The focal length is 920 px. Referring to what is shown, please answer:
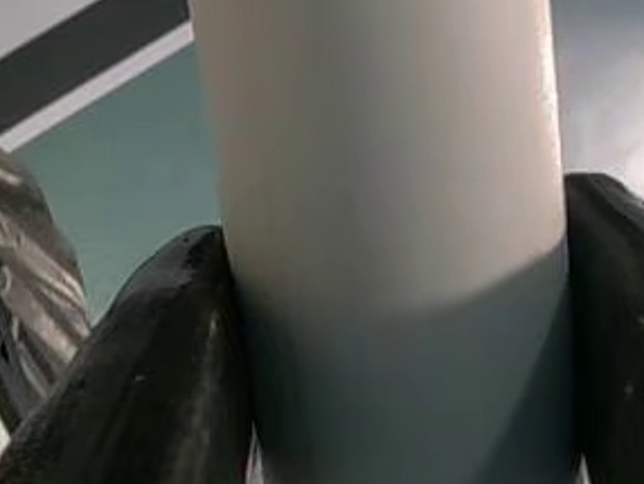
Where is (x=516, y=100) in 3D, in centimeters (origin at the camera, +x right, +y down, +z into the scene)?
(1.7, -1.2, 7.7)

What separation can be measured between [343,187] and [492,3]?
2.0 cm

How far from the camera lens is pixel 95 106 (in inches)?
30.02

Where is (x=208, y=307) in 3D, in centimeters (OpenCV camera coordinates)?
(-1.0, 0.5, 7.9)

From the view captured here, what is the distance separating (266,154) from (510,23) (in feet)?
0.076

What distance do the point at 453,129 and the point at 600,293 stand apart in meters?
0.019

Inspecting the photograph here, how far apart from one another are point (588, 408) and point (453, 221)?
0.022 m

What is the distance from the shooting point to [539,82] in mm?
79

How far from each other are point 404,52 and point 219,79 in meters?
0.017

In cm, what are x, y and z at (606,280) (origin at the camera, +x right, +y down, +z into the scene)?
(2.4, 0.3, 7.8)

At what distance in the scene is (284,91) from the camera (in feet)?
0.245

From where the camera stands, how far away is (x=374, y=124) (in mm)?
74

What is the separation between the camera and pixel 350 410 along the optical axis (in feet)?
0.269

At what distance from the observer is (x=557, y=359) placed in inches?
3.30

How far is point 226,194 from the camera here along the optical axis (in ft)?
0.278

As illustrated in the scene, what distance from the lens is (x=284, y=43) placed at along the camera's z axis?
0.242ft

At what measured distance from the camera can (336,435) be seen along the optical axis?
8.3 cm

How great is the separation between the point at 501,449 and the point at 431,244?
20 mm
